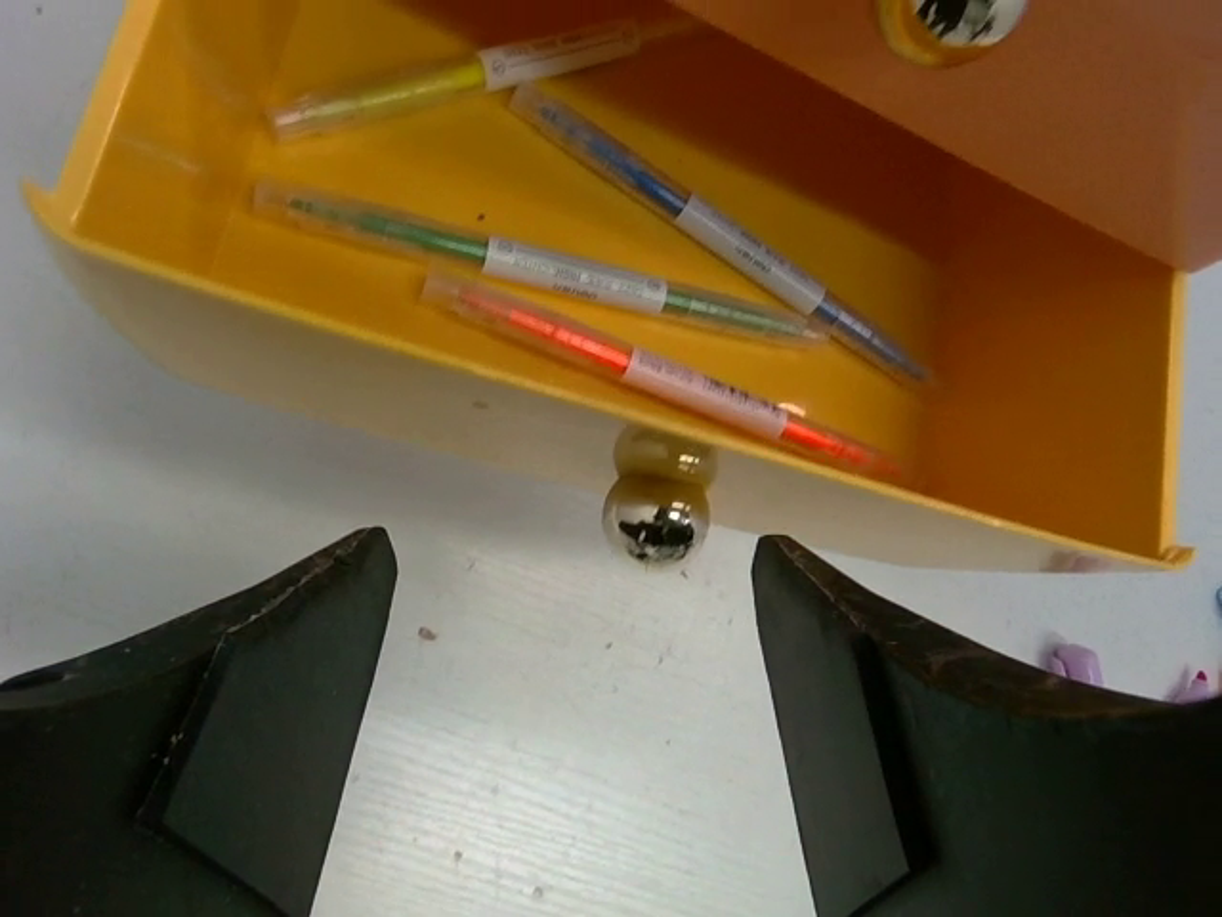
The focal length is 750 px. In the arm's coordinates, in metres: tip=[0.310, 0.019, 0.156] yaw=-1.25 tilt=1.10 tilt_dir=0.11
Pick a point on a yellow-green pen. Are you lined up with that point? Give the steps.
Yellow-green pen: pixel (493, 67)
Spot straight below the gripper: (441, 570)
Gap right in the picture: about -0.012 m (as if seen from straight overhead; perspective puts the point's pixel right of the landing spot)
Gap up in the picture: about 0.124 m
Picture right, in the arm's axes = (cos(yaw), sin(yaw)) = (cos(-1.25), sin(-1.25)) = (0.315, -0.949)
Picture up, in the arm's axes = (-sin(yaw), cos(yaw)) = (0.949, 0.315)
Move = gap right * picture right + gap up * picture up = -0.012 * (0.315, -0.949) + 0.124 * (0.949, 0.315) = (0.114, 0.050) m
Goal = tip + move = (0.310, 0.019) + (0.114, 0.050) = (0.424, 0.069) m
Distance to move = sqrt(0.114^2 + 0.050^2) = 0.124 m
Lined up (within 0.02 m)? 0.124 >= 0.02, so no
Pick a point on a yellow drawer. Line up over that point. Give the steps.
Yellow drawer: pixel (1037, 449)
Spot straight below the gripper: (441, 570)
Gap right in the picture: about 0.129 m
Gap up in the picture: about 0.029 m
Picture right, in the arm's axes = (cos(yaw), sin(yaw)) = (cos(-1.25), sin(-1.25)) = (0.315, -0.949)
Picture up, in the arm's axes = (-sin(yaw), cos(yaw)) = (0.949, 0.315)
Move = gap right * picture right + gap up * picture up = 0.129 * (0.315, -0.949) + 0.029 * (0.949, 0.315) = (0.068, -0.113) m
Goal = tip + move = (0.310, 0.019) + (0.068, -0.113) = (0.378, -0.094) m
Distance to move = sqrt(0.068^2 + (-0.113)^2) = 0.132 m
Lined up before the move (within 0.02 m)? 0.132 >= 0.02, so no
